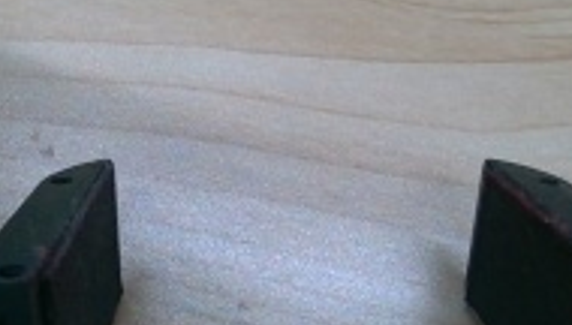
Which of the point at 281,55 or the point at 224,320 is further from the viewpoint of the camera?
the point at 281,55

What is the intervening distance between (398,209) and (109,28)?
0.229 ft

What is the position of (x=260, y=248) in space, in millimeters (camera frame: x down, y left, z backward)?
(15, 5, -113)

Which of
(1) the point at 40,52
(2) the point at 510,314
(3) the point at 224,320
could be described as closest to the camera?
(2) the point at 510,314

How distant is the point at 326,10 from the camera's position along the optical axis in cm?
14.2

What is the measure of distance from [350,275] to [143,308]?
0.04 m

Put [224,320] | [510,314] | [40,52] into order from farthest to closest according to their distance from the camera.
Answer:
[40,52] → [224,320] → [510,314]

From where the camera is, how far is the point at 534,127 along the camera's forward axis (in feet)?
0.43

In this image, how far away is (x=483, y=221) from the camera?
0.303 feet

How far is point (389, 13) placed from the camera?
143 millimetres

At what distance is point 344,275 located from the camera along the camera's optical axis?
11.2cm

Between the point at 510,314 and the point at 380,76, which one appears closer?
the point at 510,314

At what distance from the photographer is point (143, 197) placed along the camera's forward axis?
117mm

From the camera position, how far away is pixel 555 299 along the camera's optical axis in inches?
3.01

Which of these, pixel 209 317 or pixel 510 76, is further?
pixel 510 76

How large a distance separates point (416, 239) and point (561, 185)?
0.109 feet

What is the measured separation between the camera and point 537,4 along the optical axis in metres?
0.15

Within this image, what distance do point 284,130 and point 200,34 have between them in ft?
0.10

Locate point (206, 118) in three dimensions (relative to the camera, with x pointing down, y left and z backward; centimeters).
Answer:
(-0.8, 1.6, -12.6)

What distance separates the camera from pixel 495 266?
0.293ft

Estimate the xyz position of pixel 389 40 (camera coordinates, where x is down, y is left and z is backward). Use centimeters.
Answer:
(-2.5, -2.1, -13.9)

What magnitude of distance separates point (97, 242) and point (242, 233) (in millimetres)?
35

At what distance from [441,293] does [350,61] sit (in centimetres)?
5.1
